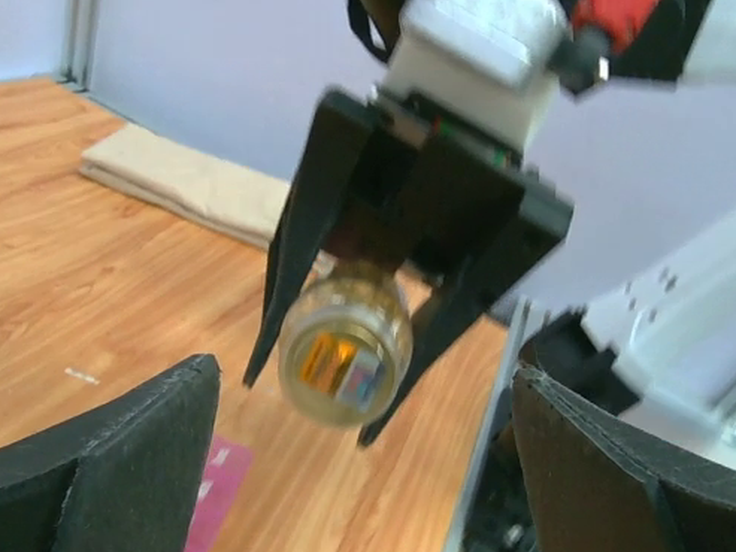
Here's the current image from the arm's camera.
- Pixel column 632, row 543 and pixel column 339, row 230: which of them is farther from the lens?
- pixel column 339, row 230
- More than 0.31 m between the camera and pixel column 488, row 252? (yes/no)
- no
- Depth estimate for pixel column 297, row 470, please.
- 0.430 m
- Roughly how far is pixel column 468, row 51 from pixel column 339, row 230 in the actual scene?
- 0.115 m
